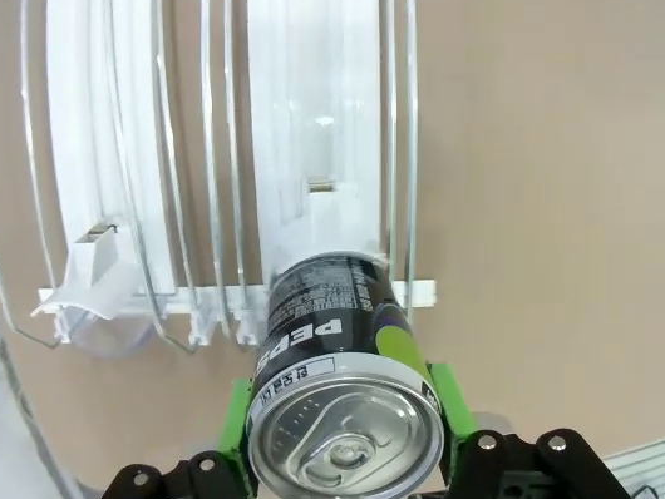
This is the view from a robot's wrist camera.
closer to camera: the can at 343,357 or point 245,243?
the can at 343,357
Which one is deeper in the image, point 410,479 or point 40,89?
point 40,89
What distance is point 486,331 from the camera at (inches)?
10.9 inches
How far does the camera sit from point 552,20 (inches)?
8.4 inches
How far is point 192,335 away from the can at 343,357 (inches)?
6.8 inches
